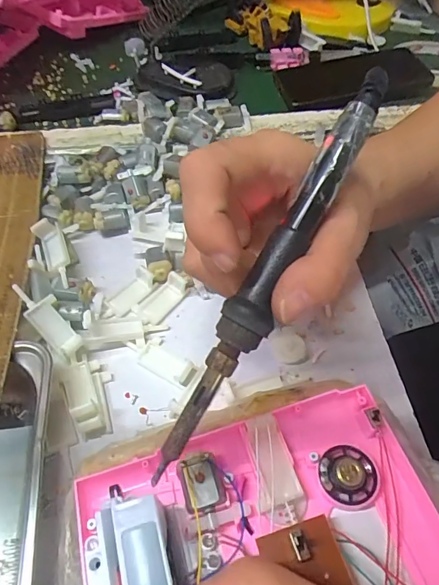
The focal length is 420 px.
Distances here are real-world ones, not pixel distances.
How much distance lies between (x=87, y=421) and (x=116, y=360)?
5.3cm

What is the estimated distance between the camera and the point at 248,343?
0.568ft

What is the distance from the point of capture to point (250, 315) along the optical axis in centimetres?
17.2

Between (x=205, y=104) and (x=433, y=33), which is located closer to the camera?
(x=205, y=104)

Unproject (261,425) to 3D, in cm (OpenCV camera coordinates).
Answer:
(2.2, 6.9, 21.9)

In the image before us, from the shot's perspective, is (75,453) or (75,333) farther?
(75,333)

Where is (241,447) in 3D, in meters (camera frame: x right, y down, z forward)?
(0.012, 0.083, 0.227)

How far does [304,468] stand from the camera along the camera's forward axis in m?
0.22

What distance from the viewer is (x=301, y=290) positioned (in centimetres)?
16.7

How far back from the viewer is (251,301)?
0.17 meters

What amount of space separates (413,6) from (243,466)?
683mm

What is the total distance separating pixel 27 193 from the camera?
1.191 ft

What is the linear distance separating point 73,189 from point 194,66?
23.1 cm

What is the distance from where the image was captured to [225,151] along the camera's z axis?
6.23 inches

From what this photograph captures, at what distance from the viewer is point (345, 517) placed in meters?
0.21

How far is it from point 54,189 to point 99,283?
111 mm

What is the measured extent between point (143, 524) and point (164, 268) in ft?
0.62

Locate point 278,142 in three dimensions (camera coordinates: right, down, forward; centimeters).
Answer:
(2.4, -6.2, 17.6)

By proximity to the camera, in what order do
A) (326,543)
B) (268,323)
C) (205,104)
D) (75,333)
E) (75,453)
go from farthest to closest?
(205,104), (75,333), (75,453), (326,543), (268,323)

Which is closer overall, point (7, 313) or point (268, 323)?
point (268, 323)

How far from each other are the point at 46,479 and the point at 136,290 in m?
0.14

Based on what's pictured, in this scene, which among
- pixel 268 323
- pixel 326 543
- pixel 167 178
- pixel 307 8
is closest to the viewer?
pixel 268 323

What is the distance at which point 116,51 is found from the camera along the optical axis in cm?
55.3
